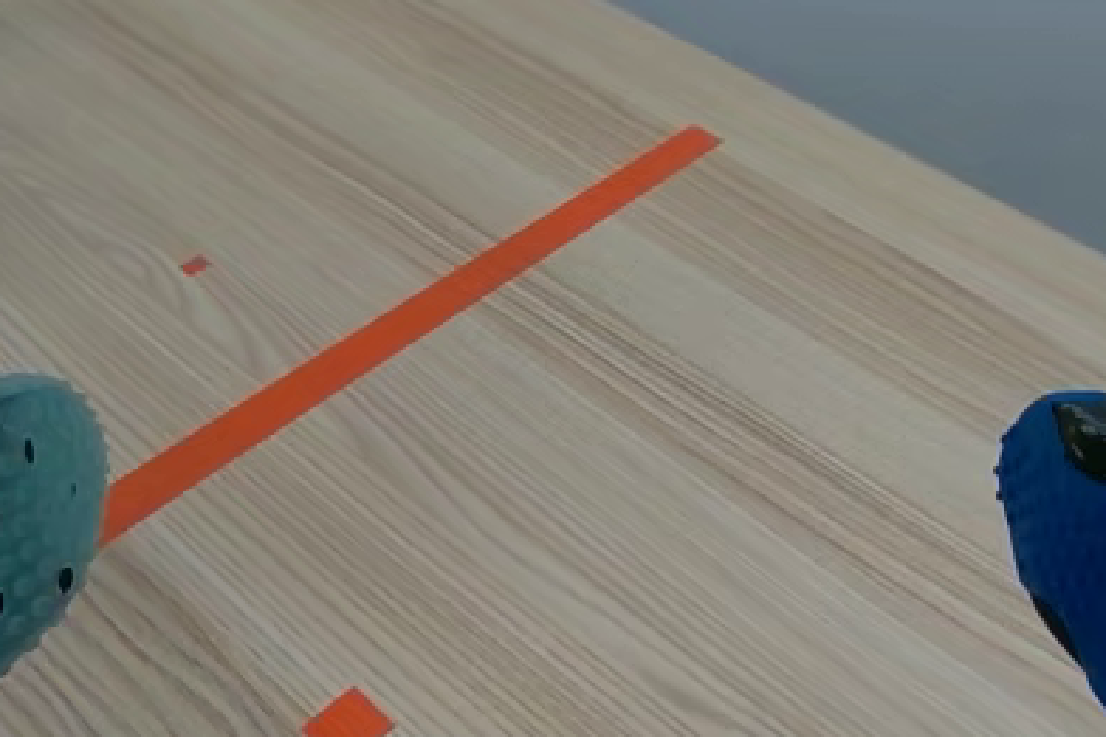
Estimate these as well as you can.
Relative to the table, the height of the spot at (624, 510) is 0 cm.
